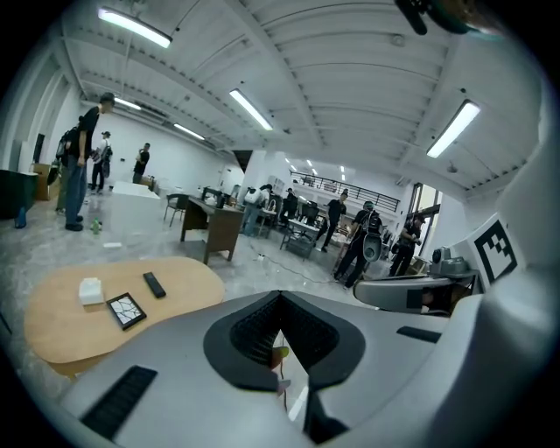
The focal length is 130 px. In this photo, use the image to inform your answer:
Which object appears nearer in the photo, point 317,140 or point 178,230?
point 178,230

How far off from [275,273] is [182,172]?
17.299 feet

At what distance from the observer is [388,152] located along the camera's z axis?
2.179 m

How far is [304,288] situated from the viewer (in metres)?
1.782

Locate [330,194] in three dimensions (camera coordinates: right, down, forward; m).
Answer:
(1.687, -1.013, 4.091)

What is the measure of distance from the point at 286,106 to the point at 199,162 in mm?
4357

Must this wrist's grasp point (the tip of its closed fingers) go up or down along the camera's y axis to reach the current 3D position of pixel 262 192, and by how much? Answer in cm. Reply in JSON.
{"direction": "up", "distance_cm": 86.1}

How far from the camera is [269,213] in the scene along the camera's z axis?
135.78 inches

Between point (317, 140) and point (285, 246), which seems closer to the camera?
point (317, 140)

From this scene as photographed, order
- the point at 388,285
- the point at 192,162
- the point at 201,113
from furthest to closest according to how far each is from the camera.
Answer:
the point at 192,162 → the point at 201,113 → the point at 388,285

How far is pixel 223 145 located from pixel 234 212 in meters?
4.557

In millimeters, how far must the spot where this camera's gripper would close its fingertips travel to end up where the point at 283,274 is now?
2048

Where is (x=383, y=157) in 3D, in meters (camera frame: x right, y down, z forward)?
(2.421, -1.585, 2.375)

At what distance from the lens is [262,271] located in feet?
6.194

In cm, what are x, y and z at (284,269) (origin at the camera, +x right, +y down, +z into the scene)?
(10.9, 74.7, 221.5)

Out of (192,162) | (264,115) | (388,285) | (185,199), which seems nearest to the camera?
(388,285)

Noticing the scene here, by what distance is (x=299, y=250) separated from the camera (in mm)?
3276

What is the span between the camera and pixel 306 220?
11.088 feet

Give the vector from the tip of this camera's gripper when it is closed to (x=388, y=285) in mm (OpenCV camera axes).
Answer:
(95, 2, -14)

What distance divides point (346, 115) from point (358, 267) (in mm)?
2640

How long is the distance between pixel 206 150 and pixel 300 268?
18.828 feet

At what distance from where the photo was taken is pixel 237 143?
4.511 m

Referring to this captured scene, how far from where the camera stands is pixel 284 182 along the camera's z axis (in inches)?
191.04

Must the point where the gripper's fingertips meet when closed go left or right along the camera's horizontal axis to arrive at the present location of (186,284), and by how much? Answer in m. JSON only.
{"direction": "left", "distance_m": 0.487}

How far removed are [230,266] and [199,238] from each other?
0.978 meters

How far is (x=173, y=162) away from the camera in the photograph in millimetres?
3978
